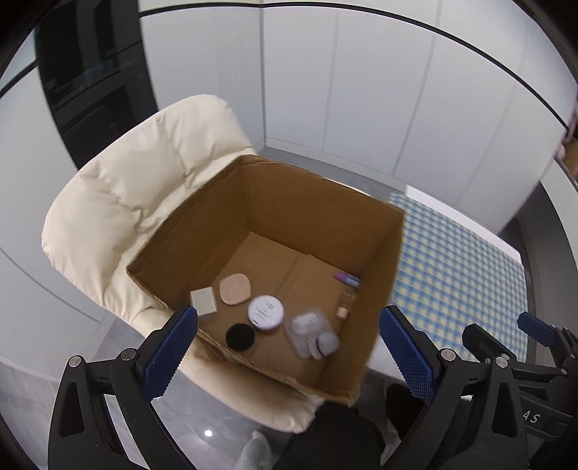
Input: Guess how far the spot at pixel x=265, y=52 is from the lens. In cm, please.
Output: ~96.7 centimeters.
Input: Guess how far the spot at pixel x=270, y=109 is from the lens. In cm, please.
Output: ~129.0 centimeters.
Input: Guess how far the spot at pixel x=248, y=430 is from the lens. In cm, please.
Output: ~59.2 centimeters.
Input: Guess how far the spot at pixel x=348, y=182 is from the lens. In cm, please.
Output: ~134.3 centimeters.
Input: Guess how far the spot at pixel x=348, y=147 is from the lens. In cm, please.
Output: ~127.6 centimeters.
